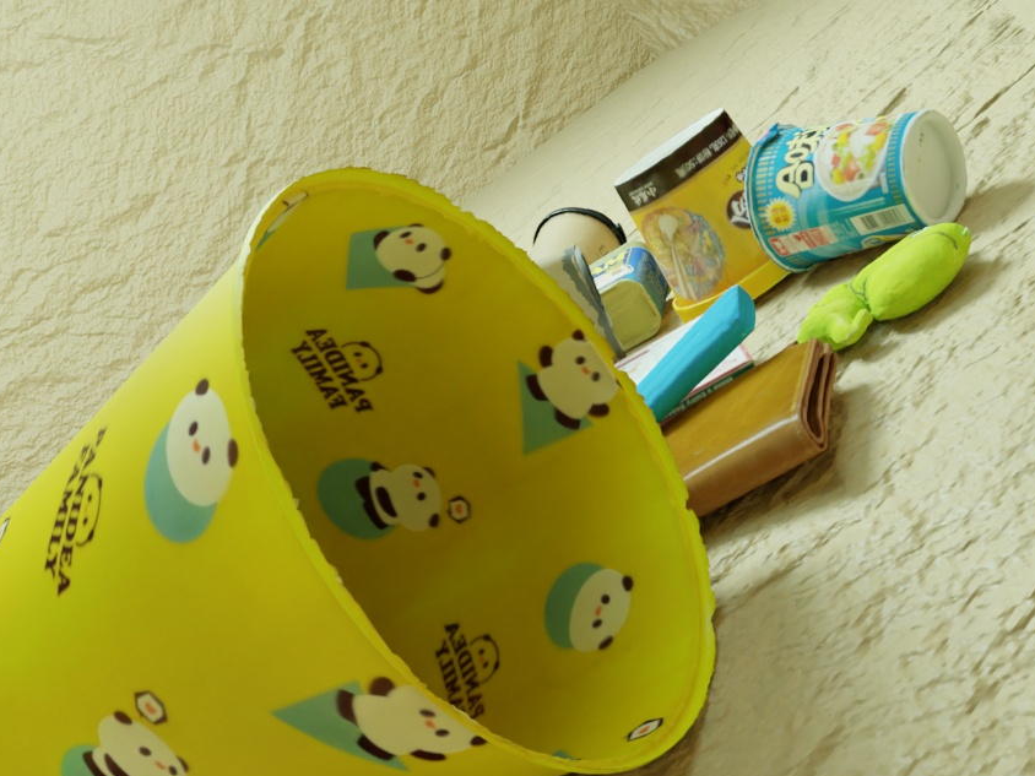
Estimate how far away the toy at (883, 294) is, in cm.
60.7
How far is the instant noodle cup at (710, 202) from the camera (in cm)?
80.0
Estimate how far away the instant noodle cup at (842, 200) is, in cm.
70.7
